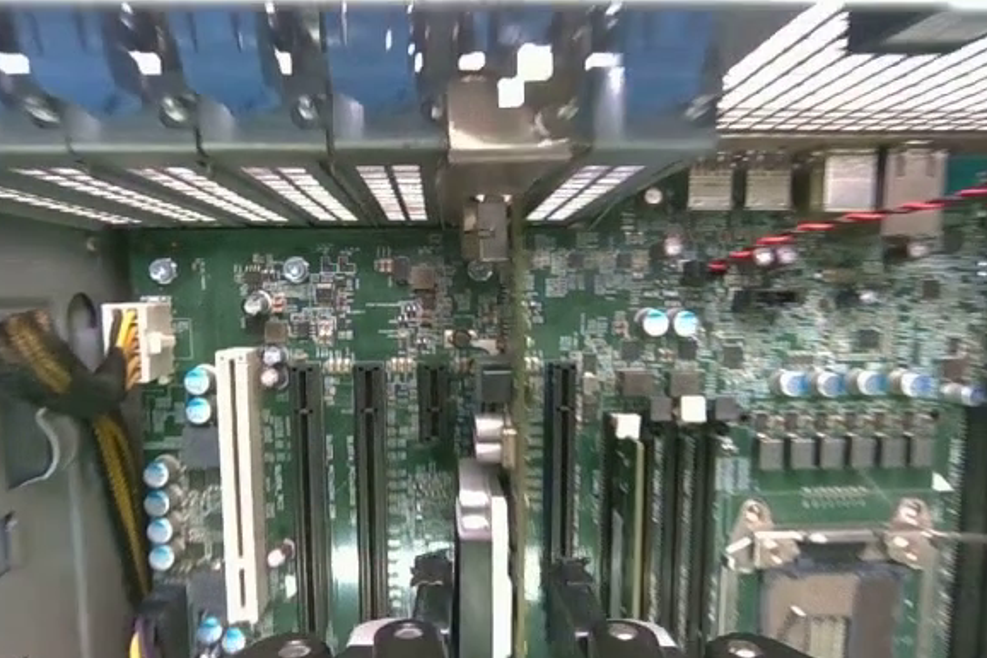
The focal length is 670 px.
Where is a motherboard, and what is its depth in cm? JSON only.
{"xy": [711, 400], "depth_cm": 22.0}
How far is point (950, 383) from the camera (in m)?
0.224
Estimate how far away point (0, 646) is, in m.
0.159
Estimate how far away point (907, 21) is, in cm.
7.7
